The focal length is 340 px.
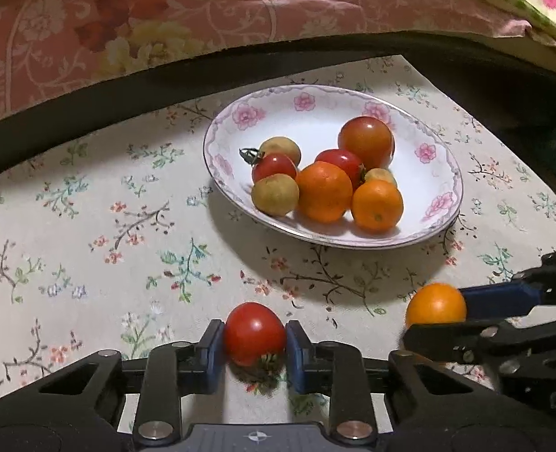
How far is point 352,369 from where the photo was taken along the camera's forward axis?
8.9 centimetres

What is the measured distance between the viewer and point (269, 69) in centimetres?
31.0

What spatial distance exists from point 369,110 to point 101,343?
27.1cm

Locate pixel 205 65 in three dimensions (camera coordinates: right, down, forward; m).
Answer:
(-0.064, -0.147, 0.279)

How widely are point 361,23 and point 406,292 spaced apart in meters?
0.29

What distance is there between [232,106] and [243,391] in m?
0.20

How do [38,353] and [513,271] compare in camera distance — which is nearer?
[38,353]

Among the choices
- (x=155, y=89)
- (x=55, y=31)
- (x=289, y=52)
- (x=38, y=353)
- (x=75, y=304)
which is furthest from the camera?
(x=289, y=52)

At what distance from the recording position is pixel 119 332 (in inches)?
6.18

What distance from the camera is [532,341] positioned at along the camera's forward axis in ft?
0.27

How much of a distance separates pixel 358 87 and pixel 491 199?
0.19m

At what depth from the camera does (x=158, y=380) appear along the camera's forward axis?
0.08 meters

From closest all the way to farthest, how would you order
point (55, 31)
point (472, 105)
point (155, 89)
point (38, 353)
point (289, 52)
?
point (38, 353) < point (55, 31) < point (155, 89) < point (289, 52) < point (472, 105)

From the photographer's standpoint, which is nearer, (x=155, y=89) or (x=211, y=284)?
(x=211, y=284)

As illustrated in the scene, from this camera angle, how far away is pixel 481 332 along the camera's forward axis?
0.11 metres

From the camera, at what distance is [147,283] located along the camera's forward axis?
0.590 ft

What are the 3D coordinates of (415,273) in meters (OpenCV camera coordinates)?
(0.087, 0.028, 0.199)

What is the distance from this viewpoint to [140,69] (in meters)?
0.25

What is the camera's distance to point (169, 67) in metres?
0.27

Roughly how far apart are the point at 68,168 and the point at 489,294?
1.016ft

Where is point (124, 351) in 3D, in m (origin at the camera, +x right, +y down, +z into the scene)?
(-0.078, 0.063, 0.150)

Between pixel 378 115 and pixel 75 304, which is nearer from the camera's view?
pixel 75 304

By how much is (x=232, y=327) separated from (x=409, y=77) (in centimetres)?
36.9
